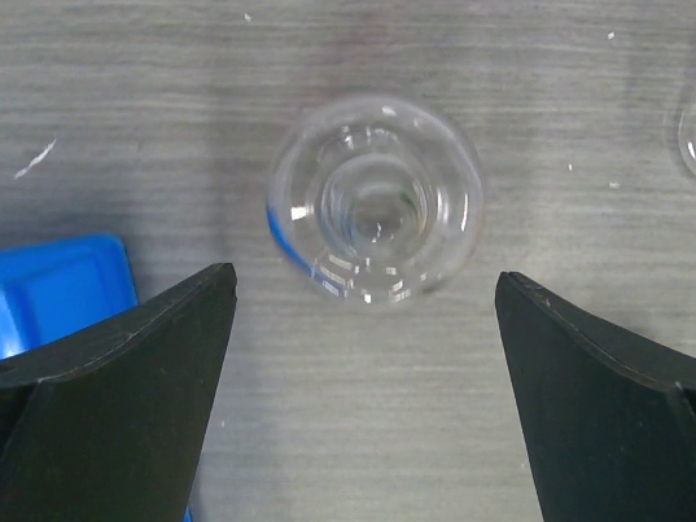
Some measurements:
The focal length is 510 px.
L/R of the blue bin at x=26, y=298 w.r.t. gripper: left
